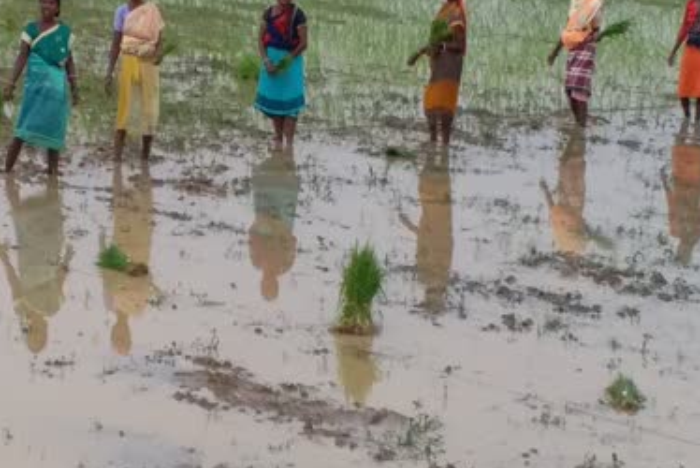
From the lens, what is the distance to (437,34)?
12.7 m

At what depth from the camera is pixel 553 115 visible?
14.6 metres

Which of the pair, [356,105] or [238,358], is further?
[356,105]

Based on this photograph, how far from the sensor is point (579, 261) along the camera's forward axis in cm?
1032

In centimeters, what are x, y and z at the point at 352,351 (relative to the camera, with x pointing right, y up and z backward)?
(1, -51, -845)

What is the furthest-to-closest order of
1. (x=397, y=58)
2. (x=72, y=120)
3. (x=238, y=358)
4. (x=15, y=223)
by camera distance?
(x=397, y=58) → (x=72, y=120) → (x=15, y=223) → (x=238, y=358)

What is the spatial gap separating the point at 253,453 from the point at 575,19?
748 cm

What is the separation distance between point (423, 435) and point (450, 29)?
226 inches

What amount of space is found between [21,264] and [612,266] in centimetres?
313

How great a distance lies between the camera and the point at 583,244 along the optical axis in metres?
10.7

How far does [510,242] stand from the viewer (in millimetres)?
10654

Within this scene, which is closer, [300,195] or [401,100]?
[300,195]

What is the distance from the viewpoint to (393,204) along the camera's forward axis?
1135 cm

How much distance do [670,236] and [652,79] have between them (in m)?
5.68

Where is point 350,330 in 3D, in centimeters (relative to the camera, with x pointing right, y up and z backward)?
(0, -43, -867)

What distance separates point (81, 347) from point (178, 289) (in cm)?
107

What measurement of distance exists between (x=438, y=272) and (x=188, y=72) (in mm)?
5574

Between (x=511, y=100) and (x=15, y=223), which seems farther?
(x=511, y=100)

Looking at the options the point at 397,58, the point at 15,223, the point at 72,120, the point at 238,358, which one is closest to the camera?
the point at 238,358

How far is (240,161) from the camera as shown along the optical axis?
39.9ft

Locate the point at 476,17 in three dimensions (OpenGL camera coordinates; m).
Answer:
(1.24, 2.12, -18.86)

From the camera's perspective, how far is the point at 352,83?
15100 millimetres

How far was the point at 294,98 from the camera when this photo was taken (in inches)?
488
